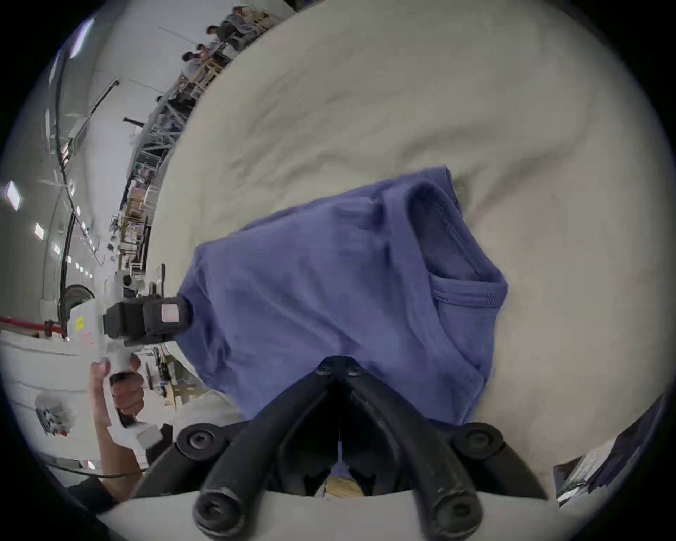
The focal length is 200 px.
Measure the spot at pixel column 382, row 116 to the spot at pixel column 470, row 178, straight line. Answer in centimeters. About 9.1 centimeters.
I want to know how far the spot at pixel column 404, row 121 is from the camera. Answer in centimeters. About 12.6 centimeters.
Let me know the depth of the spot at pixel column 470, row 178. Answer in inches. About 4.2 inches.
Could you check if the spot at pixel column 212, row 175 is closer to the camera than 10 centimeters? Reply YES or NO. NO.
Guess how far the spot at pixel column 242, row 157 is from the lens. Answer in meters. About 0.238 meters.
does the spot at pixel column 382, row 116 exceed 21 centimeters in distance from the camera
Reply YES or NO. NO.
